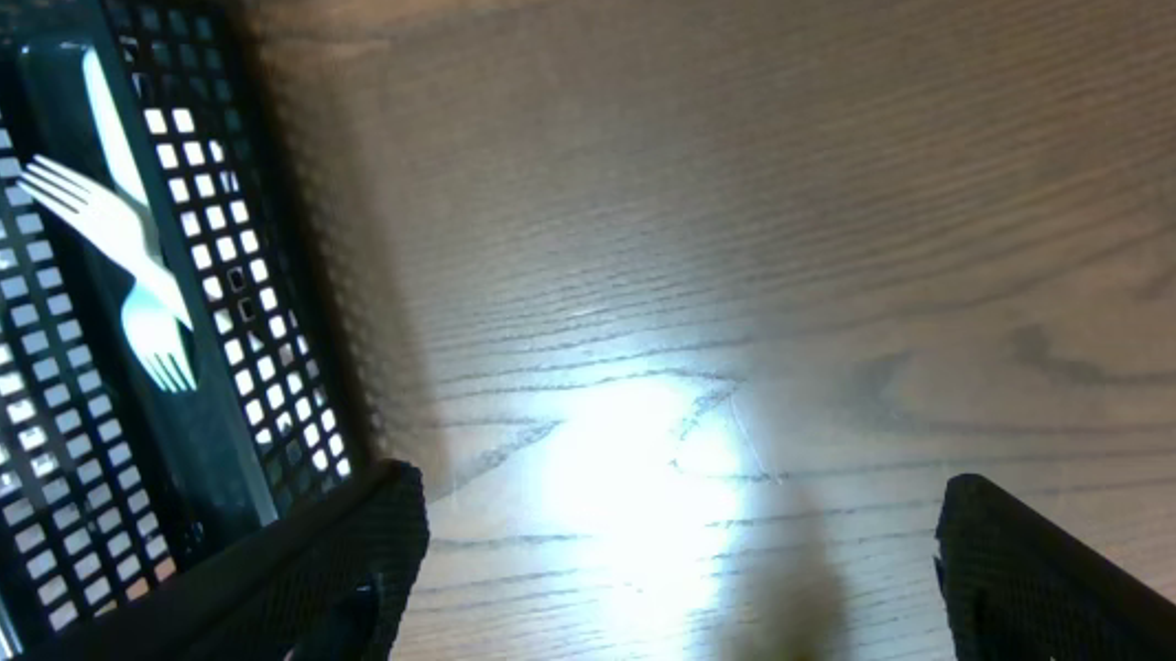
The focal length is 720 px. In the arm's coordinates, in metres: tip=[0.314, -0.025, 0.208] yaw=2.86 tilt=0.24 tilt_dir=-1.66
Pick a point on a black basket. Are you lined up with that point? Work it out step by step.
Black basket: pixel (137, 474)
Where the gripper would land: (703, 244)
Error right in the image ≈ -0.266 m
Error up in the image ≈ -0.111 m
Image right, in the arm's axes = (cos(yaw), sin(yaw)) = (cos(2.86), sin(2.86)) = (-0.961, 0.278)
Image up, in the arm's axes = (-sin(yaw), cos(yaw)) = (-0.278, -0.961)
Move = error right * image right + error up * image up = -0.266 * (-0.961, 0.278) + (-0.111) * (-0.278, -0.961) = (0.286, 0.033) m
Target = tip + move = (0.314, -0.025) + (0.286, 0.033) = (0.600, 0.008) m
Length of the move = sqrt(0.286^2 + 0.033^2) = 0.288 m
Lined up (within 0.02 m)? 0.288 >= 0.02, so no
